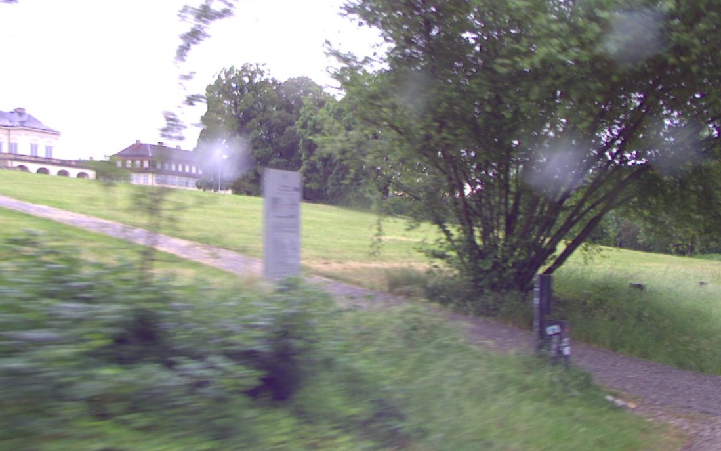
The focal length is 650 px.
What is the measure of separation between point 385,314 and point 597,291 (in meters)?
6.40

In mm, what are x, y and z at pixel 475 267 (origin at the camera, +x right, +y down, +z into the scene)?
(1958, 709, 11490)

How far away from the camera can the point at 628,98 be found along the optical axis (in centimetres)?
1210

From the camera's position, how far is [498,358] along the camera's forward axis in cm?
726

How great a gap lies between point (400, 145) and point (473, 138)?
1.65 meters

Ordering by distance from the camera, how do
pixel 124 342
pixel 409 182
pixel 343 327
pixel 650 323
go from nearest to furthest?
pixel 124 342 → pixel 343 327 → pixel 650 323 → pixel 409 182

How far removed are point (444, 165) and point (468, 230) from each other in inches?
47.6

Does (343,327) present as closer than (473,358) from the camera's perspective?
Yes

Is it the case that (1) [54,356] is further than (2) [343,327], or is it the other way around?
(2) [343,327]

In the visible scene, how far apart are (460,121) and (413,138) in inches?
58.7

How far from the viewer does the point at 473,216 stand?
40.1 ft

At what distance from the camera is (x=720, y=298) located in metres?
14.3

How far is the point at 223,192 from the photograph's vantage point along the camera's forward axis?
544 centimetres

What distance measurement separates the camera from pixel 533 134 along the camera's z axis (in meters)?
10.6

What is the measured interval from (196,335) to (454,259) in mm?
7345

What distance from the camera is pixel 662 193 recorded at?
1074 centimetres

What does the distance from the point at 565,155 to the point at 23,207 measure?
14781mm

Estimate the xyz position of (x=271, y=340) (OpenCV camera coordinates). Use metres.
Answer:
(-0.64, 0.79, 4.60)

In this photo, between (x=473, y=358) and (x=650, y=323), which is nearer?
(x=473, y=358)

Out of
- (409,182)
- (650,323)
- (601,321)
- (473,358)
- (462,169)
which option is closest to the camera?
(473,358)

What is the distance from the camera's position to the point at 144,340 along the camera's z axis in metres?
5.11

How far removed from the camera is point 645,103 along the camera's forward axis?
877 centimetres

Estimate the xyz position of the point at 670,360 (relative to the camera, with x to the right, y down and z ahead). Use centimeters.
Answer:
(431, 183, 954)
